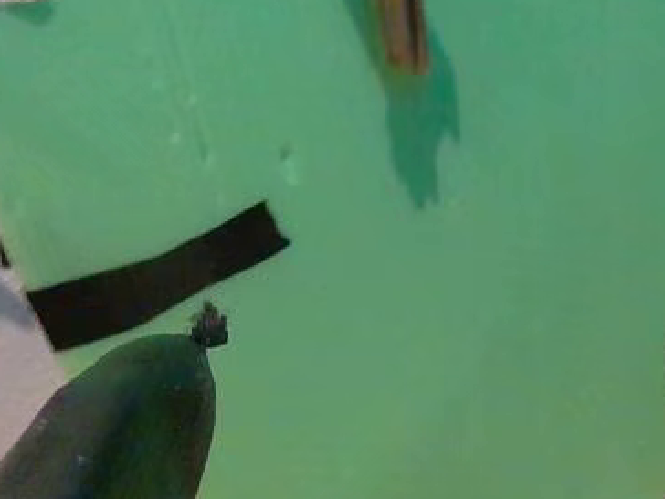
sensor-to-point at (512, 370) distance ... 247 millimeters
depth of the point at (211, 163) ... 181 millimeters
the point at (348, 457) camera range ... 234 millimeters
the point at (494, 445)-the point at (66, 368) closer to camera ... the point at (66, 368)
distance camera to the point at (653, 152) ... 232 millimeters
the point at (298, 95) camera depth ... 182 millimeters
3D dist the point at (211, 163) to the point at (348, 457) ... 107 millimeters
Euclidean the point at (66, 368)–the point at (298, 95) ... 91 millimeters
